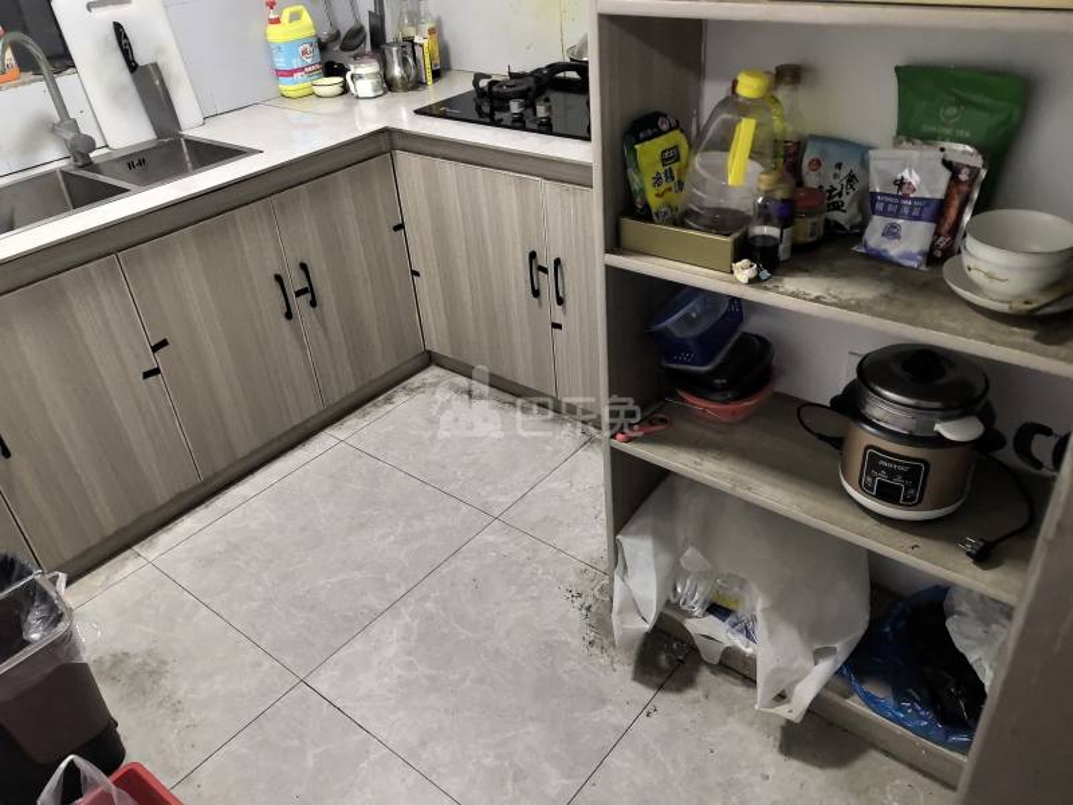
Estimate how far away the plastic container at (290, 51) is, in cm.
268.3
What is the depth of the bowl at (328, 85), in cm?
268.5
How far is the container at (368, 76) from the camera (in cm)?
262.6
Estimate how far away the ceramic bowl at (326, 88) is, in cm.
268.5
